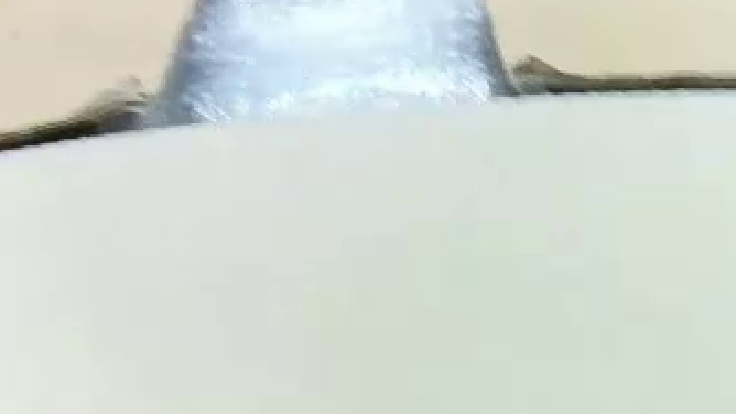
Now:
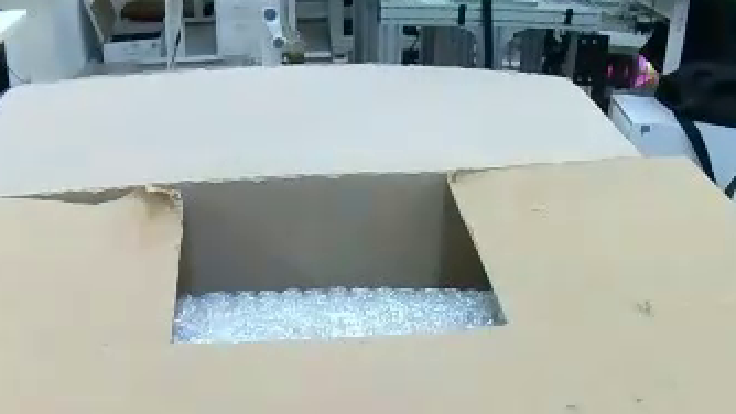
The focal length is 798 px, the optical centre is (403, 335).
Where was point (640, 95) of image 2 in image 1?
out of view
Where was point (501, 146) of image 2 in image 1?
out of view
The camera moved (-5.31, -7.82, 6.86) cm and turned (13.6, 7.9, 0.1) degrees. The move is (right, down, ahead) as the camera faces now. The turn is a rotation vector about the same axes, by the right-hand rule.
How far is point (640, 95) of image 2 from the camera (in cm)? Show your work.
Match in image 1: out of view, so can't triangulate
Estimated depth ≈ 215.3 cm
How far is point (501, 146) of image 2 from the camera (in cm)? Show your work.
Match in image 1: out of view, so can't triangulate
Estimated depth ≈ 37.4 cm
